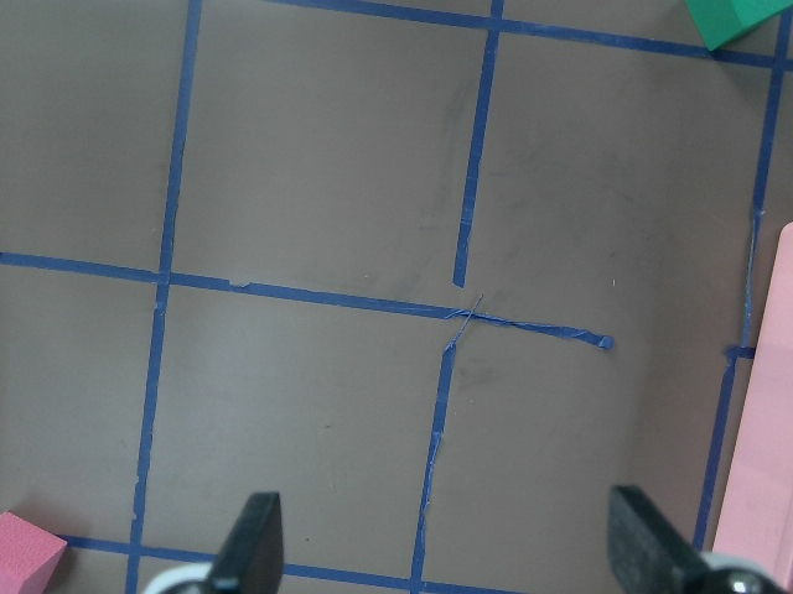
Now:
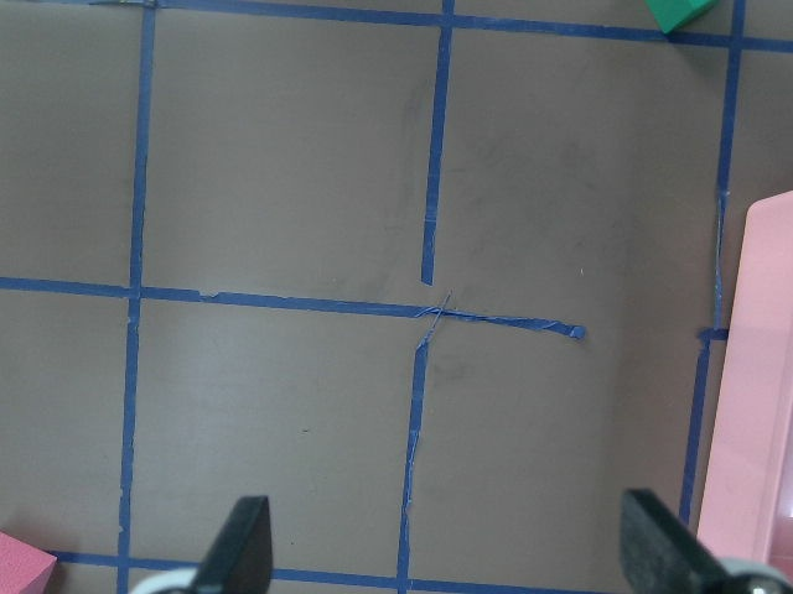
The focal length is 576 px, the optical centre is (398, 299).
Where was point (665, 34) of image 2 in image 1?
[711, 51]
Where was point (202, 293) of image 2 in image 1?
[232, 283]
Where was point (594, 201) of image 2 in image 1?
[630, 212]
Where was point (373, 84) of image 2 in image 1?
[417, 83]
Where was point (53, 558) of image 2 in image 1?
[64, 543]
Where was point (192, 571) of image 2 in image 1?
[208, 564]
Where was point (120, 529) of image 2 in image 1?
[134, 516]
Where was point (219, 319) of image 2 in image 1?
[248, 310]
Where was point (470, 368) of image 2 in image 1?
[496, 372]
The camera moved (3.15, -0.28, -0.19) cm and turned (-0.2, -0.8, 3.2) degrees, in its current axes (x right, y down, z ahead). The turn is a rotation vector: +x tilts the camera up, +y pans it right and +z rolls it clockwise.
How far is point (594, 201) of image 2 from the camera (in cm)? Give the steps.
Match in image 1: (630, 212)
Lens distortion: small
With the camera's turn undone = (630, 212) rotated by (0.2, 0.8, -3.2) degrees = (634, 196)
Disparity in x = 634 − 594 = 40 px
Pixels from centre = 634 − 398 = 236 px
Depth = (focal length × move right − pixels from centre × move ahead) ÷ disparity = (576 × 3.15 − 236 × (-0.19)) ÷ 40 = (1814.4 − (-44.84)) ÷ 40 = 1859.24 ÷ 40 = 46.5 cm
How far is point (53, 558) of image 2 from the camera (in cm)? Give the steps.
Match in image 1: (64, 543)
Lens distortion: small
With the camera's turn undone = (64, 543) rotated by (0.2, 0.8, -3.2) degrees = (89, 557)
Disparity in x = 89 − 53 = 36 px
Pixels from centre = 89 − 398 = -309 px
Depth = (focal length × move right − pixels from centre × move ahead) ÷ disparity = (576 × 3.15 − (-309) × (-0.19)) ÷ 36 = (1814.4 − 58.71) ÷ 36 = 1755.69 ÷ 36 = 48.8 cm
